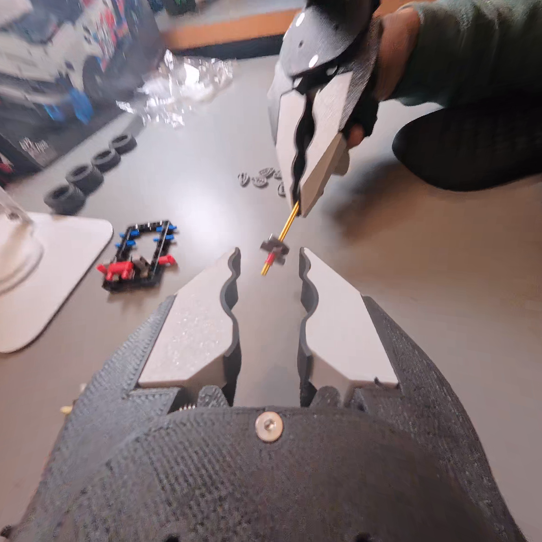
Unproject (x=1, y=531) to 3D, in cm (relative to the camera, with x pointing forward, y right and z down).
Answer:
(14.7, -17.4, 16.8)

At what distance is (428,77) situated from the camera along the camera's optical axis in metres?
0.216

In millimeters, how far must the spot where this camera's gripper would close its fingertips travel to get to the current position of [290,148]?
97

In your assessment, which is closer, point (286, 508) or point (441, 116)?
point (286, 508)

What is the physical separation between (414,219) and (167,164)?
0.347 metres

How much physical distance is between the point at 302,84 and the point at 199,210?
17.0 centimetres

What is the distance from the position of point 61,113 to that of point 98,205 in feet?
0.755

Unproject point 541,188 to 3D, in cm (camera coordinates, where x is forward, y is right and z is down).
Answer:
(22.1, 26.3, -8.0)

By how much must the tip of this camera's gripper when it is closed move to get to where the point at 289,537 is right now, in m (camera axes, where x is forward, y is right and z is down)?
(-0.116, 0.003, 0.058)

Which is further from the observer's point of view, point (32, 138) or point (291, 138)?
point (32, 138)

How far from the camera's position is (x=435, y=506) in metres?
0.040

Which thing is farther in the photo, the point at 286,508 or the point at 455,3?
the point at 455,3

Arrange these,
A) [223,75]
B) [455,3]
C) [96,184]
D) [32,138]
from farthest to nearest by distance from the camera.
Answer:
[223,75] → [32,138] → [96,184] → [455,3]

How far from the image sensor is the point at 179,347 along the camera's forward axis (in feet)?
0.236

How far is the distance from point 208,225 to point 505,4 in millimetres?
347

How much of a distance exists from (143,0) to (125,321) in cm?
63.2

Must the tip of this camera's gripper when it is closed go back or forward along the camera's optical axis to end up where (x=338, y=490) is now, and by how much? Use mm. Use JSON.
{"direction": "back", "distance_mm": 111}

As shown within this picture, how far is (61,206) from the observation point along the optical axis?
310 mm

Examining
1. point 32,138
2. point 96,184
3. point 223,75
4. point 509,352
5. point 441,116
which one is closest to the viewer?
point 509,352

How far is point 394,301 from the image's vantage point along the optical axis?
7.40 inches

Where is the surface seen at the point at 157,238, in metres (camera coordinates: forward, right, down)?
(0.260, -0.130, -0.038)

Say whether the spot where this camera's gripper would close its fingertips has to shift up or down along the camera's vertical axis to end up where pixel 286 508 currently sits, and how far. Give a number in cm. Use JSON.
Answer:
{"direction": "down", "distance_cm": 5.6}

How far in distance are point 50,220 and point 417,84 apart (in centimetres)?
47.1

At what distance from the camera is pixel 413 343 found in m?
0.074

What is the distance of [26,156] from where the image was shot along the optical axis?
0.380 meters

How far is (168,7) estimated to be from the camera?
57.9cm

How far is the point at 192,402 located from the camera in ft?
0.217
